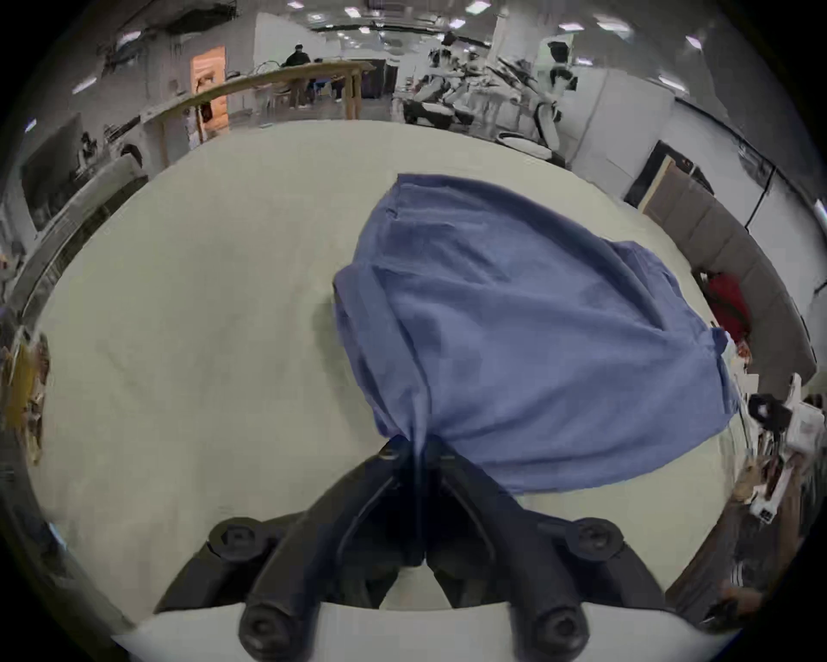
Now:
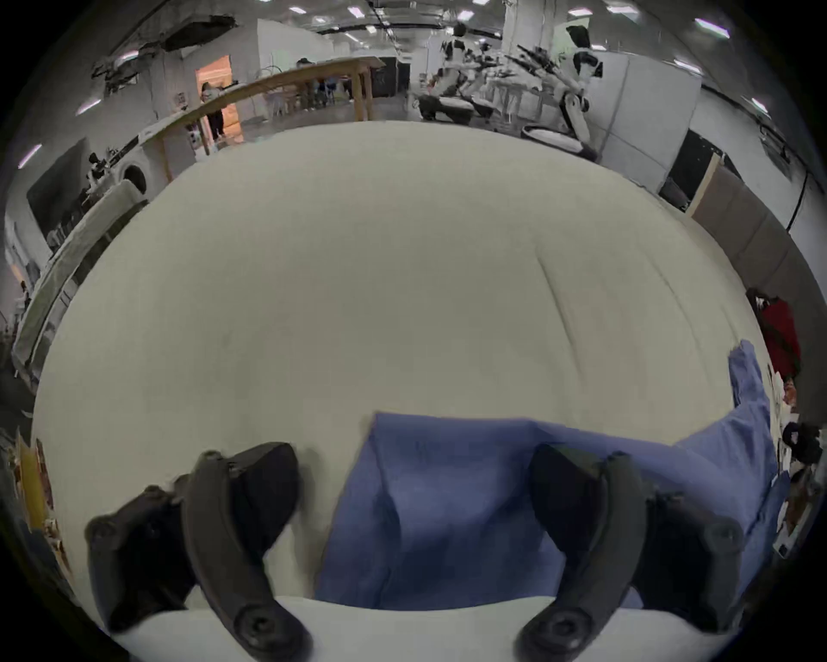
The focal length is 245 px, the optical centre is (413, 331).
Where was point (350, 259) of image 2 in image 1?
[367, 185]
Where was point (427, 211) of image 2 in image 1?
[409, 173]
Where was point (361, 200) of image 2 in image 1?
[369, 165]
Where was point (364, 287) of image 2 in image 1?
[377, 194]
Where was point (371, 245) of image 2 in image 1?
[378, 182]
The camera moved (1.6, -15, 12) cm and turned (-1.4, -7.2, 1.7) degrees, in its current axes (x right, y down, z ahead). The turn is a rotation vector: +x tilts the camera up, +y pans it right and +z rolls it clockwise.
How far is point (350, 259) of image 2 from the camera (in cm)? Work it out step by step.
In image 1: (367, 185)
Lens distortion: too large to triangulate
Depth by eye ~ 17.2 cm
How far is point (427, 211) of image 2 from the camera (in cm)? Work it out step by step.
In image 1: (409, 173)
Lens distortion: too large to triangulate
Depth by eye ~ 21.4 cm
